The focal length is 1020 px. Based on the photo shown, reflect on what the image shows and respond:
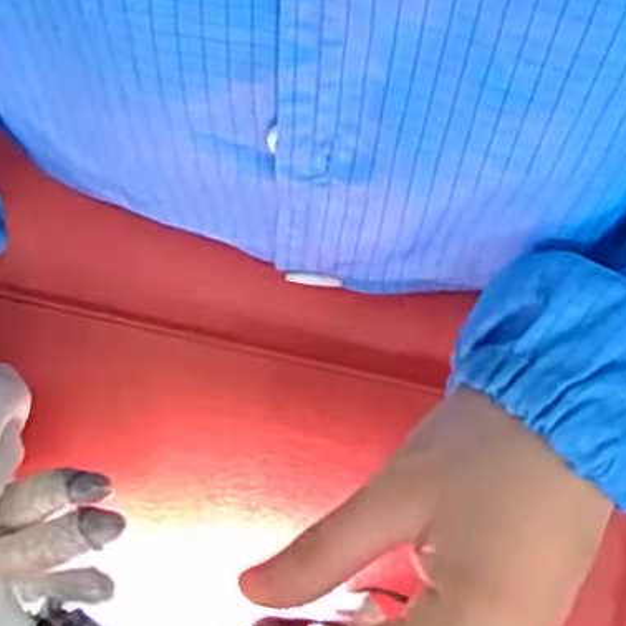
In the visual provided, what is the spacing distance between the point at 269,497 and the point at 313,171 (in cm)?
14.6

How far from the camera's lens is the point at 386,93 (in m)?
0.233

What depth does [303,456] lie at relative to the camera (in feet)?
1.210

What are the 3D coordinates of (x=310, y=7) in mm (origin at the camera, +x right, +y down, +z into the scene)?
(0, -62, 208)

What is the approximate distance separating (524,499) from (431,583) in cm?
3.1

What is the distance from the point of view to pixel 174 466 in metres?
0.369

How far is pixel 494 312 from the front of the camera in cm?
27.8

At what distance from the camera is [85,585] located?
1.018 ft

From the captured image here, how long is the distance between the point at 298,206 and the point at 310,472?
0.119 meters

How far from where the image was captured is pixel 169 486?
14.46 inches

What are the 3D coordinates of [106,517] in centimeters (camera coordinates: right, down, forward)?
(-6.4, 6.3, 31.8)

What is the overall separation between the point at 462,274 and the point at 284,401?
94 mm

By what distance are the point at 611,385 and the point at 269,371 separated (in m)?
0.154

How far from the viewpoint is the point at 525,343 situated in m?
0.265

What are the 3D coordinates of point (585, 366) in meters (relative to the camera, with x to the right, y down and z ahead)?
(0.068, 0.014, 0.254)

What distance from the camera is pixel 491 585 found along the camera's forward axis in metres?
0.249

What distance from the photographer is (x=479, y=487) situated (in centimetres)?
25.6
